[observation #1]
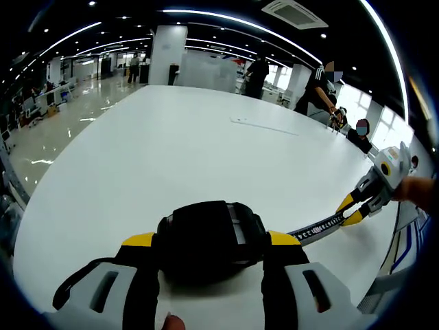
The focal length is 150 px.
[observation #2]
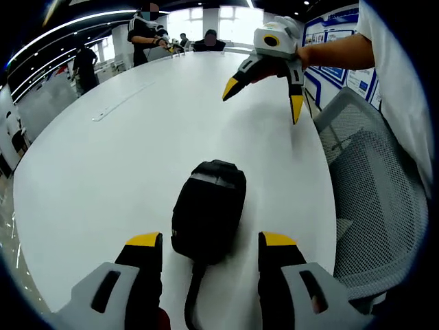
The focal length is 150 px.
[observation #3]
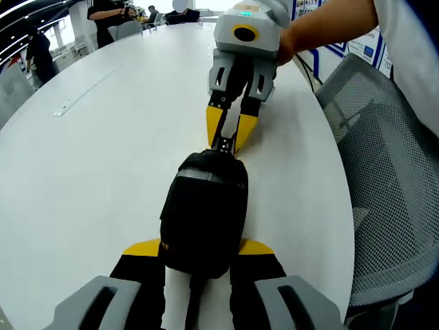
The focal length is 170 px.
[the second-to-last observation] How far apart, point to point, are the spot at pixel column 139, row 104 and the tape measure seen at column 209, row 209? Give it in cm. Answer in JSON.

{"answer_cm": 40.2}

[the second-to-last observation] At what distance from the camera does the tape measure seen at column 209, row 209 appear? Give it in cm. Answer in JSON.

{"answer_cm": 8.5}

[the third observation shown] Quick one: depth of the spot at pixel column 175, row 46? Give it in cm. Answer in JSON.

{"answer_cm": 54.8}

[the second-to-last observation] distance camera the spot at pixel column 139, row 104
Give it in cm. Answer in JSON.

{"answer_cm": 35.1}

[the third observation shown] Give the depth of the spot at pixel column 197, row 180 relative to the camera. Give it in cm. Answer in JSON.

{"answer_cm": 8.4}

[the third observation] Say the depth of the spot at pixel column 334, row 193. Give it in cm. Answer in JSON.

{"answer_cm": 18.4}

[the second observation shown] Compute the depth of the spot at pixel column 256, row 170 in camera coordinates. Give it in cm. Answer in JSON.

{"answer_cm": 21.3}

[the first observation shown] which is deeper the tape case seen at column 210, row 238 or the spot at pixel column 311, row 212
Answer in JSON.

{"answer": "spot at pixel column 311, row 212"}

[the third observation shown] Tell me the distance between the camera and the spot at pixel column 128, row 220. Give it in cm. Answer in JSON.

{"answer_cm": 14.9}

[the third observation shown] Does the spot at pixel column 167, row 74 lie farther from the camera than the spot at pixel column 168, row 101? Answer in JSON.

{"answer": true}

